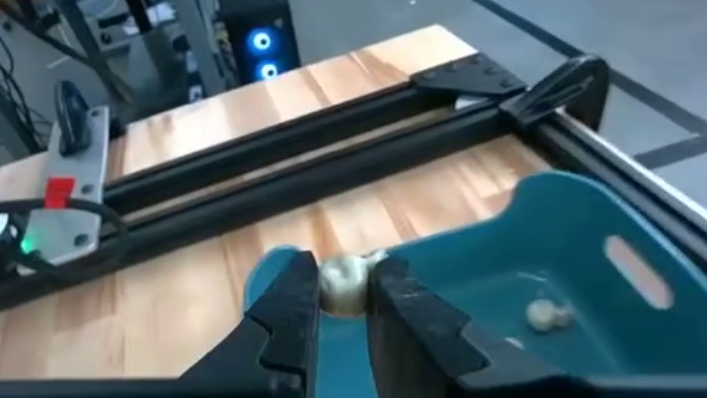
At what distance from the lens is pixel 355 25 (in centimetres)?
248.8

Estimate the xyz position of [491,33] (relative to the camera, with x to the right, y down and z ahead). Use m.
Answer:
(0.596, -0.724, 2.164)

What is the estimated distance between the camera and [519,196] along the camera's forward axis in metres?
0.225

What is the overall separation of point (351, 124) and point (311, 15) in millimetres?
2558

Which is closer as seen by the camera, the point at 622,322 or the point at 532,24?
the point at 622,322

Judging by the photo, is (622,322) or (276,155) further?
(276,155)

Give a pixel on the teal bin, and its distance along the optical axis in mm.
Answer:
(665, 258), 182 mm

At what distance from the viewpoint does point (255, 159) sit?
34.0 cm

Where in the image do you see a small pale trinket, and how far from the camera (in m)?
(342, 283), 0.106 m

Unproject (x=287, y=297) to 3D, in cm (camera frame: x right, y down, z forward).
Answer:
(-1.1, 1.7, 8.2)

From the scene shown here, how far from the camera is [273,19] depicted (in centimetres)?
168.8

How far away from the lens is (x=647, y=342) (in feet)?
0.638

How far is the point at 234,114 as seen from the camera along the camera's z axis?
422mm

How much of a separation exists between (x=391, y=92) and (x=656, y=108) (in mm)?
1538

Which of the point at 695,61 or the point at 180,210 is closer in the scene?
the point at 180,210

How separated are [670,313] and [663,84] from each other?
5.865 feet

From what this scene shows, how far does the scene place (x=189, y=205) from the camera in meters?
0.303

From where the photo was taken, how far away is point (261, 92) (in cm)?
44.6

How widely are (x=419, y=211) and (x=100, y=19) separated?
312.7 cm
